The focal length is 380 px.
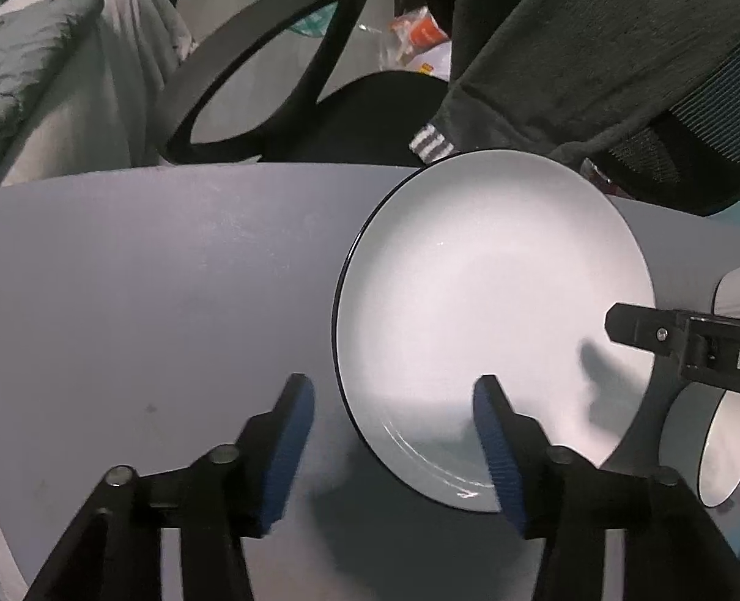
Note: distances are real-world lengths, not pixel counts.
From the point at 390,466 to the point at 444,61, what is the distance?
0.795 metres

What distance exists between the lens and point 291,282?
0.190 metres

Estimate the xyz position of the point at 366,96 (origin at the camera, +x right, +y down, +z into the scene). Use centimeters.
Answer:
(-0.8, -25.5, 42.1)

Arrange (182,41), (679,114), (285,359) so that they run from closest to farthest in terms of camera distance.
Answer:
(285,359) → (679,114) → (182,41)

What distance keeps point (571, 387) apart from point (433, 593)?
0.159m

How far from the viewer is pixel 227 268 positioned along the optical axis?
0.186 meters

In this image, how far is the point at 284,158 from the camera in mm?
402

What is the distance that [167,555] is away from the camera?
0.548 feet

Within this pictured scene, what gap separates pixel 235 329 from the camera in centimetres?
18.4

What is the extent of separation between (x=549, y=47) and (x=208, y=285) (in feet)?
1.273

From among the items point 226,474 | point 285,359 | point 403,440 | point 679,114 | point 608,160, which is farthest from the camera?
point 608,160

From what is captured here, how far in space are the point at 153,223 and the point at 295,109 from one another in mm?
296

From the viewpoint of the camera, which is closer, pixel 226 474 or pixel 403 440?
pixel 226 474

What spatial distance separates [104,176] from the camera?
178 millimetres

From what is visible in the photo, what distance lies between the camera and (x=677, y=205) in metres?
0.319

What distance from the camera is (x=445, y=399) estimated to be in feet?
0.596

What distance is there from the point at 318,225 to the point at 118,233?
118 mm

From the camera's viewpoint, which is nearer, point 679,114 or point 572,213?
point 572,213

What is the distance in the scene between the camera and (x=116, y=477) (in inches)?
2.66

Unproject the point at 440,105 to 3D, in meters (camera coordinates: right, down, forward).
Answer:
(0.088, -0.250, 0.428)

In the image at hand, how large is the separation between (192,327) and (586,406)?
0.711 ft

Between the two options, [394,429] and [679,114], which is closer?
[394,429]

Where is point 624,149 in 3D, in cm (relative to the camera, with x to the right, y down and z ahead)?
(31.2, -18.4, 35.6)
